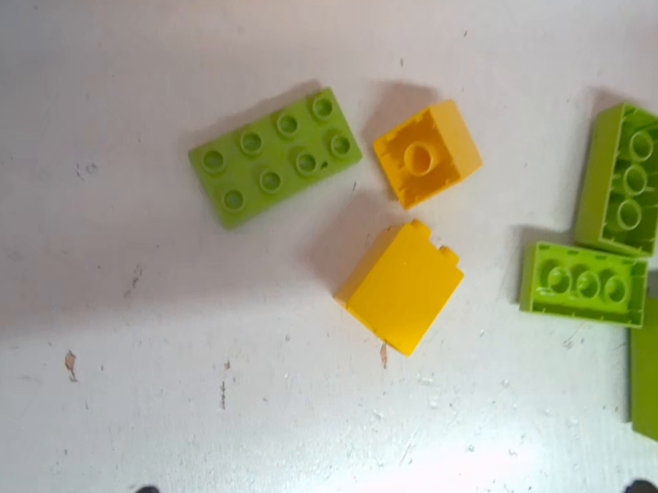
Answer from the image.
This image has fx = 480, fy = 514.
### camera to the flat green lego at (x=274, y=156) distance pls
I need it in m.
That's 0.199 m.

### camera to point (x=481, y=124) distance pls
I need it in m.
It's roughly 0.224 m from the lens.

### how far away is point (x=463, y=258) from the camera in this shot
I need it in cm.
Close to 22.0 cm.

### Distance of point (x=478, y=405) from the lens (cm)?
Approximately 22.0 cm.

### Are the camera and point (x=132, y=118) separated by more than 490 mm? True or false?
False.

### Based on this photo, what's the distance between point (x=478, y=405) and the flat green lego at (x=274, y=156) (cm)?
That's roughly 14.0 cm.

